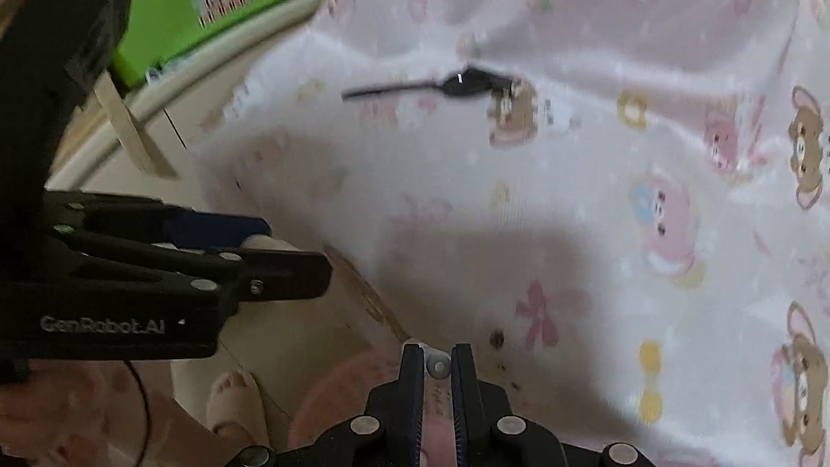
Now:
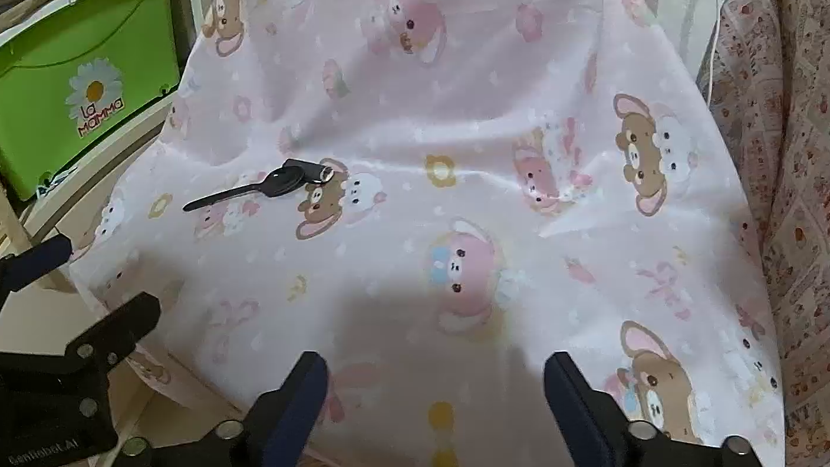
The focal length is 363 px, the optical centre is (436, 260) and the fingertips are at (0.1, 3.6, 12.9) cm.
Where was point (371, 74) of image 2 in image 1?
out of view
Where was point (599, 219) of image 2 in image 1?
[770, 199]
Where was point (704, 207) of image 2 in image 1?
out of view
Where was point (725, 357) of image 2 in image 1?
out of view
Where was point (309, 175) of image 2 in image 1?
[496, 84]
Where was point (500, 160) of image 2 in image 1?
[690, 116]
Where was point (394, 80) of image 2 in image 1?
[602, 10]
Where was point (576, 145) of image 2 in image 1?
[760, 122]
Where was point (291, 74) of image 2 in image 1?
out of view
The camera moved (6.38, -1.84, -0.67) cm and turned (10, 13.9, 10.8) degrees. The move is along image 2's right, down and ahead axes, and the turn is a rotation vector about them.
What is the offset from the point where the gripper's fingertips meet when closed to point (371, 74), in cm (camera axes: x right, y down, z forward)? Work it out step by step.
Same point in image 1: out of view, so can't triangulate
Depth by eye ≈ 23.9 cm
Right of the camera ≈ -4.8 cm
Down from the camera ≈ -13.7 cm
From the fingertips = (right, down, depth) − fingertips = (-4.8, -13.7, 23.9) − (0.1, 3.6, 12.9) = (-4.9, -17.3, 11.0) cm
Would the fingertips close on that exact spot? no
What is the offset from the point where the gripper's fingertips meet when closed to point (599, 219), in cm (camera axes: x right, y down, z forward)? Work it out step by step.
Same point in image 1: (770, 199)
Lens distortion: too large to triangulate
Depth by eye ≈ 24.0 cm
Right of the camera ≈ 11.7 cm
Down from the camera ≈ -3.0 cm
From the fingertips = (right, down, depth) − fingertips = (11.7, -3.0, 24.0) − (0.1, 3.6, 12.9) = (11.6, -6.6, 11.1) cm
Would the fingertips close on that exact spot? no
